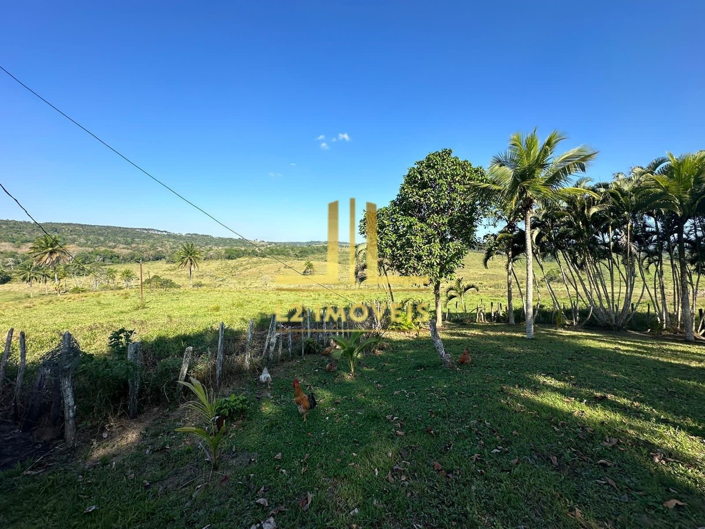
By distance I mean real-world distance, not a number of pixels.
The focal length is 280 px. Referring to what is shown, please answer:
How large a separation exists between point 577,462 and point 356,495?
321cm

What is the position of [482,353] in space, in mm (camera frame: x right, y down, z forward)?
(4518, 3096, 9773)

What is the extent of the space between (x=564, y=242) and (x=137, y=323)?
24512 millimetres

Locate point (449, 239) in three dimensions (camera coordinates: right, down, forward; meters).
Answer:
(4.60, -1.20, 13.38)

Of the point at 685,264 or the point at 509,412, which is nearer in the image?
the point at 509,412

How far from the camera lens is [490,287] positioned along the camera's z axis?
4422 cm

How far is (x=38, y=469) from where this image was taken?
4.26 meters

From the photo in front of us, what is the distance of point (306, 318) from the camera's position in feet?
44.7

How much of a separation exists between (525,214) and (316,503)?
13.4 m

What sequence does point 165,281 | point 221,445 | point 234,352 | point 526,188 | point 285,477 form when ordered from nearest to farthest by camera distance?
1. point 285,477
2. point 221,445
3. point 234,352
4. point 526,188
5. point 165,281

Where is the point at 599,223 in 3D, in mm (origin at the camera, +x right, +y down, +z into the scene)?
(12966, -2167, 14812)

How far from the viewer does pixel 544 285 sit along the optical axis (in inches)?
1737

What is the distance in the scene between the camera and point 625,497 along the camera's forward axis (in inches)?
134

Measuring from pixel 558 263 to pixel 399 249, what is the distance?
1017cm

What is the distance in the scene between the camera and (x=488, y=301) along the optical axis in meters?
29.8

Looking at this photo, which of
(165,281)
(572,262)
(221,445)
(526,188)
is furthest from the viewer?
(165,281)

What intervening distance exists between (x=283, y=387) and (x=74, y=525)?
14.2ft

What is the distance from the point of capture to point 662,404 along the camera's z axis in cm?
560

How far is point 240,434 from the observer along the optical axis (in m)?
5.14

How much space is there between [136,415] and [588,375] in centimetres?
1060

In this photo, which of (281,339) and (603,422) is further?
(281,339)

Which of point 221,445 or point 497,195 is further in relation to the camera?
point 497,195

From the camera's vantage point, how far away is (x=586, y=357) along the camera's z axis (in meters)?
9.17
